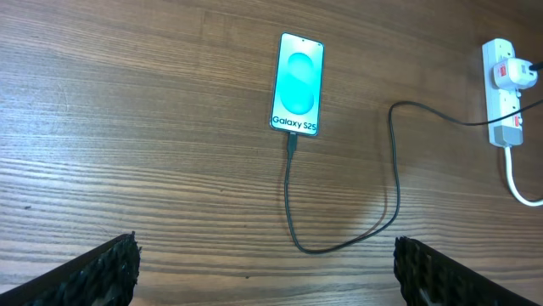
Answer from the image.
Q1. Estimate the phone @ <300, 59>'s real width, not how big it looks in the image. (in cm) Just the number.
A1. 6.5

Q2. Estimate how far from the lens the socket @ <498, 50> is. (in cm) Just the number.
A2. 51.4

Q3. How far away does the phone @ <300, 59> sit from the point where this was shot in cm? Just the number.
A3. 39.9

